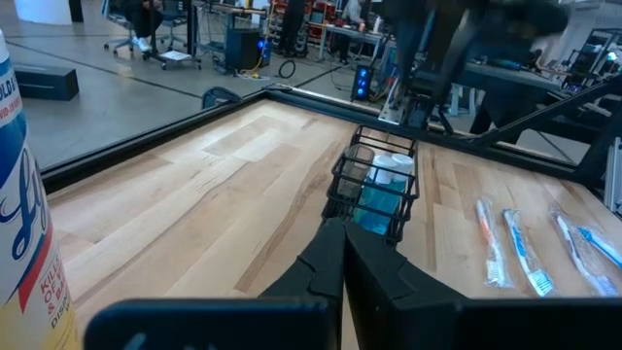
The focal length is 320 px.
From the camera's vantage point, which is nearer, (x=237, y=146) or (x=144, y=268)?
(x=144, y=268)

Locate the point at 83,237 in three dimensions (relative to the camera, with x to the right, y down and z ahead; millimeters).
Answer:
(-229, 59, 309)

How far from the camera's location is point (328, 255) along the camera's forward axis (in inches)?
3.02

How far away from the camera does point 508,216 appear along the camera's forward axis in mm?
474

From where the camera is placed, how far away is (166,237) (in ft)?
1.077

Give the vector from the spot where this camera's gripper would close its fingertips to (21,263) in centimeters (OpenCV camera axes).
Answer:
(-12.3, 1.4, 1.1)

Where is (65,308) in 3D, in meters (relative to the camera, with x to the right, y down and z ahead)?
(-0.119, 0.062, 0.149)

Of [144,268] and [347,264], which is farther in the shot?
[144,268]

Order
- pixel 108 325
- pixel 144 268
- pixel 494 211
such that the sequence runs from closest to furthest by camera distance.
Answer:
pixel 108 325 → pixel 144 268 → pixel 494 211

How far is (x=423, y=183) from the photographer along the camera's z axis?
52.8 cm

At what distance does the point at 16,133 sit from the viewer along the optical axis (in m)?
0.114

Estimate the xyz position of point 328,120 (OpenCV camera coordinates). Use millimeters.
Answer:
(33, -135, 730)

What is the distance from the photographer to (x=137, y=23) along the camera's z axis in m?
3.593

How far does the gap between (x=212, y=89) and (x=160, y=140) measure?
22.9cm

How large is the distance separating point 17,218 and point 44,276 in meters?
0.034

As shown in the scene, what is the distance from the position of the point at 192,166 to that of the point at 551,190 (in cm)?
64.7

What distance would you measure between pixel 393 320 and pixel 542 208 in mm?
595

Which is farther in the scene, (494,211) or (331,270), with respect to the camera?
(494,211)

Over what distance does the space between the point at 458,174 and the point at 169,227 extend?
495mm

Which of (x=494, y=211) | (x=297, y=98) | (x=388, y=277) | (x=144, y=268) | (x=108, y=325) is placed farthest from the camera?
(x=297, y=98)

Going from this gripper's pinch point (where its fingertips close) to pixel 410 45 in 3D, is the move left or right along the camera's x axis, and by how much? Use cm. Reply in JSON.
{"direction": "right", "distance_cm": 7.8}

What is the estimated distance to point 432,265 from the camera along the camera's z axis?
1.160 feet

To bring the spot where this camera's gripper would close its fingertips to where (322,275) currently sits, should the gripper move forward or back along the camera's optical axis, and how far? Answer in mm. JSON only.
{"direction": "back", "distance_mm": 44}

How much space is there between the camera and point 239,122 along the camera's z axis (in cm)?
62.4

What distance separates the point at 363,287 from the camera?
0.248 ft

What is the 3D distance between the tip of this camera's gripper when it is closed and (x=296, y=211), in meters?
0.293

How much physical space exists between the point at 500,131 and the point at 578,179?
18.1 cm
